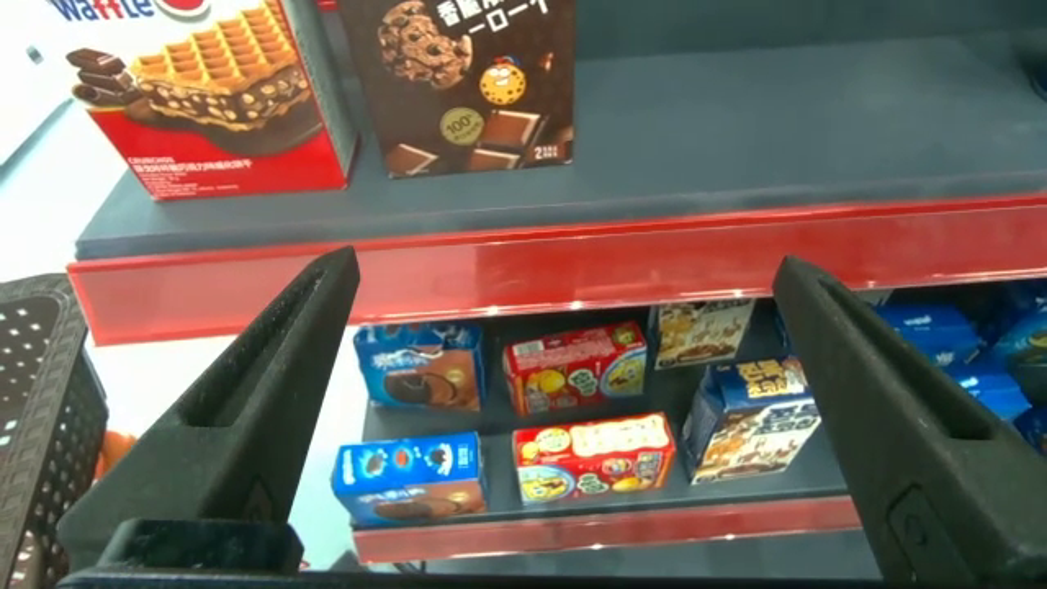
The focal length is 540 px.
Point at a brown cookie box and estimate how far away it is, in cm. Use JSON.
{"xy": [467, 74], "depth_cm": 21.2}
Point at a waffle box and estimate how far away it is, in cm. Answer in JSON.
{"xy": [215, 90], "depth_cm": 20.9}
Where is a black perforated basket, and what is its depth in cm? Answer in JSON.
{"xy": [40, 427], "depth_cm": 23.6}
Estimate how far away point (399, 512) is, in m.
0.503
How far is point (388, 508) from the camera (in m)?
0.496
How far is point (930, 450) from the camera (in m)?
0.078
